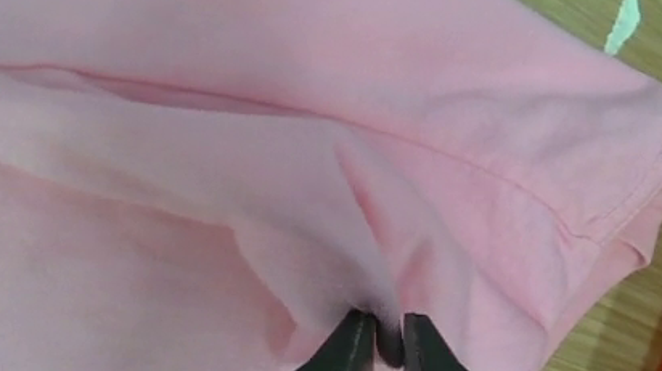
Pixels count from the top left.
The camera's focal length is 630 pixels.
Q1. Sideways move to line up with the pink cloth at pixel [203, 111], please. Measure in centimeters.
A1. 4.6cm to the left.

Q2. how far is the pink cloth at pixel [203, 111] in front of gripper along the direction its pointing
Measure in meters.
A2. Around 0.047m.

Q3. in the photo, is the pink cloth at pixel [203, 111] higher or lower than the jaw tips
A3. Higher.

